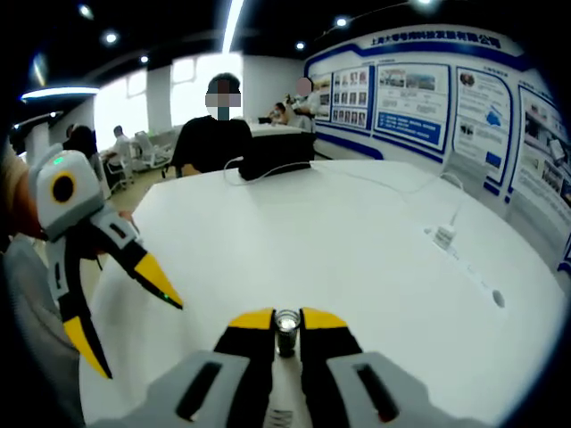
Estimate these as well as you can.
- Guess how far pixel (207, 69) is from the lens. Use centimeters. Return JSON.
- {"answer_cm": 287.6}
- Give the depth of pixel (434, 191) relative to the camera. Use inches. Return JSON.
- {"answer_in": 19.6}
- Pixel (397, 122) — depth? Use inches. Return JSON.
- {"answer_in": 72.6}
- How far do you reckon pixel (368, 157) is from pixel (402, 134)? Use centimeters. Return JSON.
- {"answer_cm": 76.9}
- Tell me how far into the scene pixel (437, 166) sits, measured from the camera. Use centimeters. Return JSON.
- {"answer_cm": 149.6}
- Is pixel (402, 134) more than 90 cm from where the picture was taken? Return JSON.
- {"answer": true}
